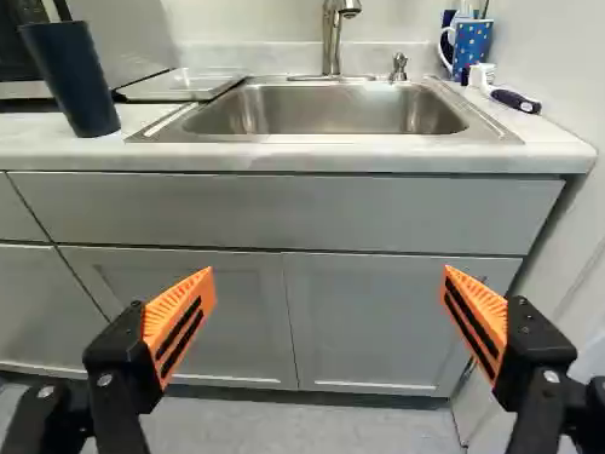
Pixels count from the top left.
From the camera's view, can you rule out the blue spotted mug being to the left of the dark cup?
yes
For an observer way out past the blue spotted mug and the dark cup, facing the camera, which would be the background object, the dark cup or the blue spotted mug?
the dark cup
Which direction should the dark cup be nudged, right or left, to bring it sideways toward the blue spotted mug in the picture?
right
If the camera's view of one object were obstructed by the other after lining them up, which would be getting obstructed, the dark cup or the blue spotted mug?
the blue spotted mug
